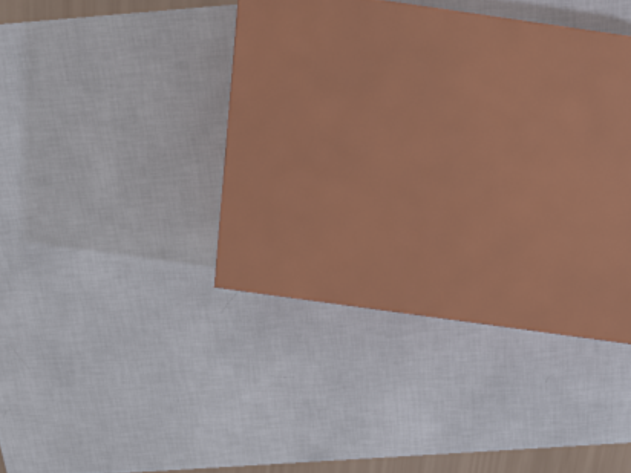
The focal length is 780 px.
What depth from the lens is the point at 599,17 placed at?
0.37 metres

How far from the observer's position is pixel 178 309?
428mm

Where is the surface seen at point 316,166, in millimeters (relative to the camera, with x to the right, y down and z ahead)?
(0, -30, 337)

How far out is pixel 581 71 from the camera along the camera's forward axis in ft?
1.04

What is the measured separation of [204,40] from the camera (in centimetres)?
38.6

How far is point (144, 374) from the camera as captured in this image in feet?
1.44

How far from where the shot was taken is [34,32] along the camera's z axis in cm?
39.3

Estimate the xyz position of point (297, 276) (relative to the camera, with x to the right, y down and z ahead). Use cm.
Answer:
(-0.8, 1.8, 35.2)

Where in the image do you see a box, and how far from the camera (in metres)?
(498, 169), 0.331 metres

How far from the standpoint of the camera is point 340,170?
0.34 m

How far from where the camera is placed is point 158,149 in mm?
404

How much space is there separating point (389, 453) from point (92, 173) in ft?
0.73
